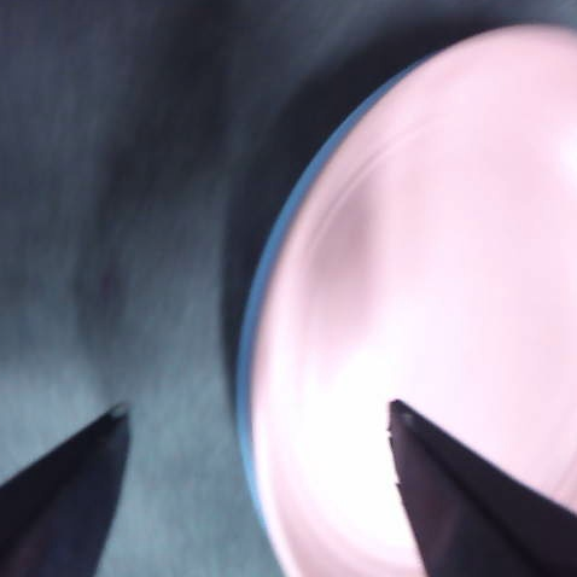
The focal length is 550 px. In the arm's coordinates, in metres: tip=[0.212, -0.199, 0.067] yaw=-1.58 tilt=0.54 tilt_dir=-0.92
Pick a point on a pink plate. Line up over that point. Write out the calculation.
Pink plate: at (453, 278)
Going straight down, the gripper lands at: (194, 378)
Gap right in the picture ~ 0.093 m
Gap up in the picture ~ 0.030 m
Picture right, in the arm's axes = (cos(yaw), sin(yaw)) = (cos(-1.58), sin(-1.58)) = (-0.009, -1.000)
Picture up, in the arm's axes = (-sin(yaw), cos(yaw)) = (1.000, -0.009)
Move = gap right * picture right + gap up * picture up = 0.093 * (-0.009, -1.000) + 0.030 * (1.000, -0.009) = (0.029, -0.093) m
Goal = tip + move = (0.212, -0.199) + (0.029, -0.093) = (0.241, -0.292) m
Length of the move = sqrt(0.029**2 + (-0.093)**2) = 0.097 m
Lined up before moving (within 0.02 m)? 0.097 >= 0.02, so no
